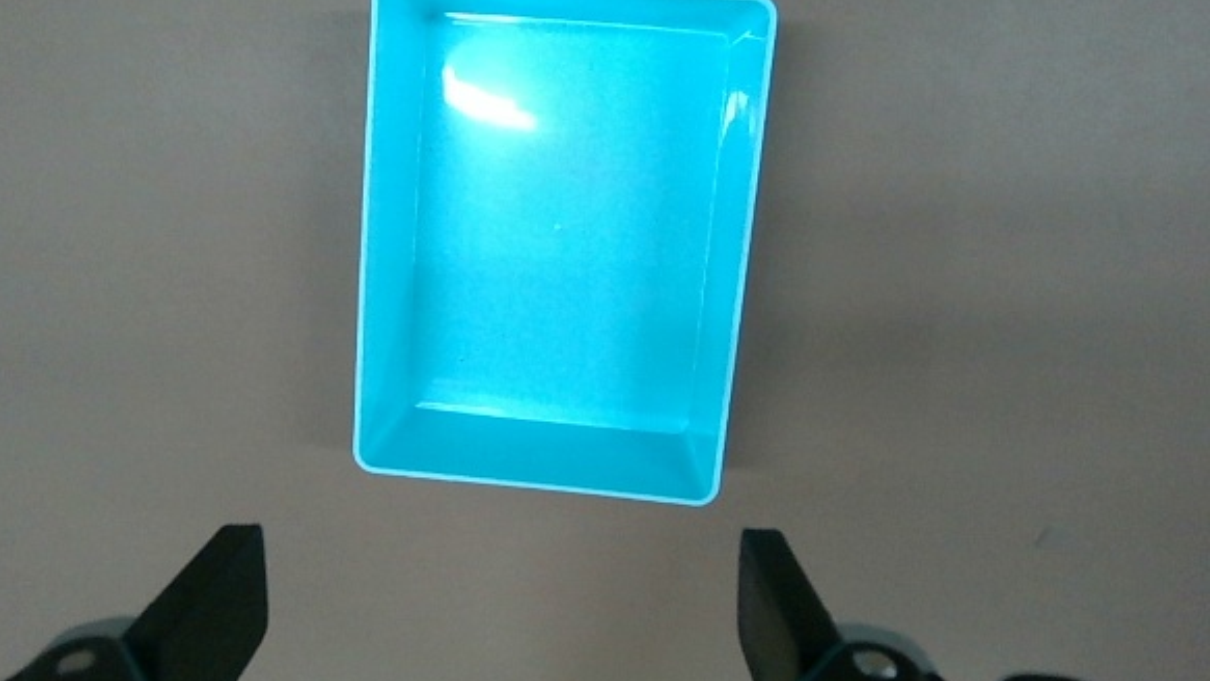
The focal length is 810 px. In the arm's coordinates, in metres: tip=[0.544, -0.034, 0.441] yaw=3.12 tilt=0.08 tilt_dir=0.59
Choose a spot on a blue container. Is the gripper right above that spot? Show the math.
Blue container: pixel (557, 262)
Going straight down, the gripper lands at: (575, 275)
Error right in the picture ≈ -0.014 m
Error up in the picture ≈ 0.010 m
Picture right, in the arm's axes = (cos(yaw), sin(yaw)) = (cos(3.12), sin(3.12)) = (-1.000, 0.022)
Picture up, in the arm's axes = (-sin(yaw), cos(yaw)) = (-0.022, -1.000)
Move = error right × picture right + error up × picture up = -0.014 × (-1.000, 0.022) + 0.010 × (-0.022, -1.000) = (0.014, -0.010) m
New position = tip + move = (0.544, -0.034) + (0.014, -0.010) = (0.558, -0.044) m
Length of the move = √(0.014² + (-0.010)²) = 0.017 m
Lined up (within 0.02 m)? 0.017 < 0.02, so yes
